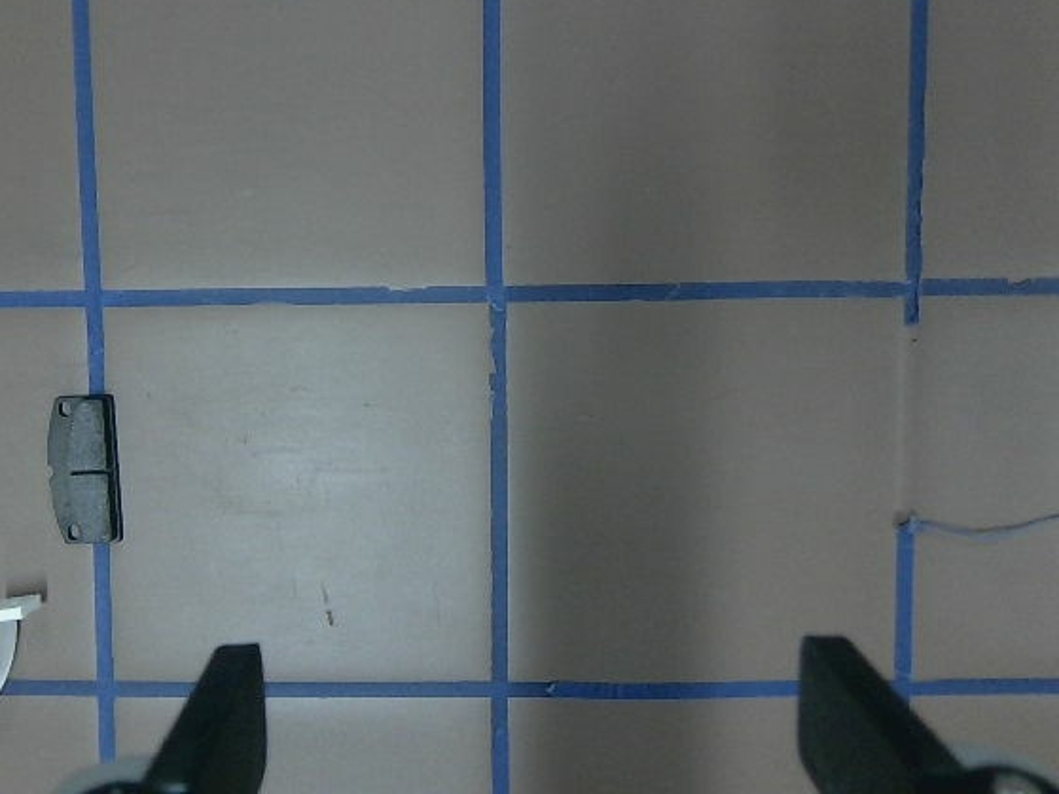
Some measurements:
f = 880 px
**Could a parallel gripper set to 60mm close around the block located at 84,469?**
Yes

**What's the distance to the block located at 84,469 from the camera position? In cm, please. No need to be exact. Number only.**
52

